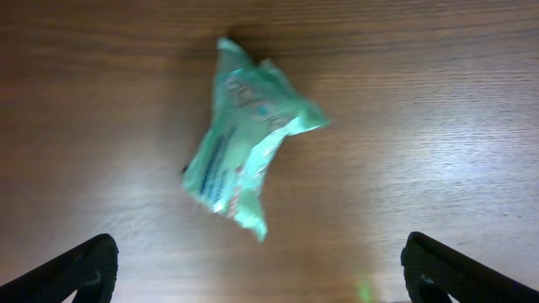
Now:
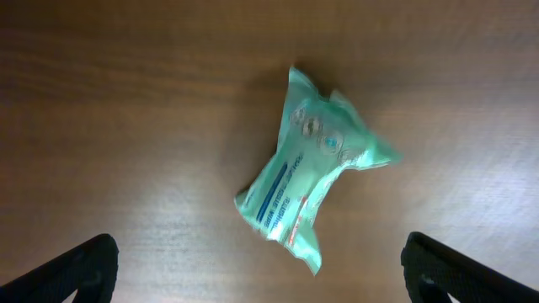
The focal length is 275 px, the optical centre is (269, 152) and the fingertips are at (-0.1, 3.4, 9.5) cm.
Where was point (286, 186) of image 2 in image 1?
[223, 158]
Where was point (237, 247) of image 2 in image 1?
[188, 223]
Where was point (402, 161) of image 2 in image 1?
[331, 125]
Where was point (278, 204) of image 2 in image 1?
[217, 177]
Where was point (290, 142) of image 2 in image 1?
[225, 114]
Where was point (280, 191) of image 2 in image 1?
[217, 164]
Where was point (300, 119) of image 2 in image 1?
[232, 90]
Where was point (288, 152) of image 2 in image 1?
[223, 124]
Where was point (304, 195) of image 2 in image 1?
[239, 166]
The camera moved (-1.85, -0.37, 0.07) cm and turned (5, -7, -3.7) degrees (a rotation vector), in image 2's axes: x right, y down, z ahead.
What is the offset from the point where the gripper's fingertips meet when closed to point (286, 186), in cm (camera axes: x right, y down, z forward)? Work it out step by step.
Same point in image 1: (223, 158)
Lens distortion: small
Without the rotation = (223, 158) rotated by (-5, 7, 3.7) degrees = (256, 180)
Disparity in x = 256 - 286 = -30 px
Pixels from centre = 256 - 269 = -13 px
Depth = (focal length * move right - pixels from centre * move ahead) / disparity = (275 * (-1.85) - (-13) * 0.07) / (-30) = (-508.75 - (-0.91)) / (-30) = -507.84 / (-30) = 16.9 cm
Right of the camera = (x - centre x) * depth / focal length = (286 - 269) * 16.9 / 275 = 1.0 cm
Down from the camera = (y - centre y) * depth / focal length = (186 - 152) * 16.9 / 275 = 2.1 cm
Offset = (right, down, depth) - fingertips = (1.0, 2.1, 16.9) - (-0.1, 3.4, 9.5) = (1.1, -1.3, 7.4) cm
Would the fingertips close on that exact spot? no
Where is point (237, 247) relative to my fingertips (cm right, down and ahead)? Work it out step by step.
Same point in image 1: (188, 223)
Lens distortion: small
Without the rotation = (188, 223) rotated by (-5, 7, 3.7) degrees = (217, 242)
Disparity in x = 217 - 237 = -20 px
Pixels from centre = 217 - 269 = -52 px
Depth = (focal length * move right - pixels from centre * move ahead) / disparity = (275 * (-1.85) - (-52) * 0.07) / (-20) = (-508.75 - (-3.64)) / (-20) = -505.11 / (-20) = 25.3 cm
Right of the camera = (x - centre x) * depth / focal length = (237 - 269) * 25.3 / 275 = -2.9 cm
Down from the camera = (y - centre y) * depth / focal length = (247 - 152) * 25.3 / 275 = 8.7 cm
Offset = (right, down, depth) - fingertips = (-2.9, 8.7, 25.3) - (-0.1, 3.4, 9.5) = (-2.8, 5.3, 15.8) cm
Would the fingertips close on that exact spot? no
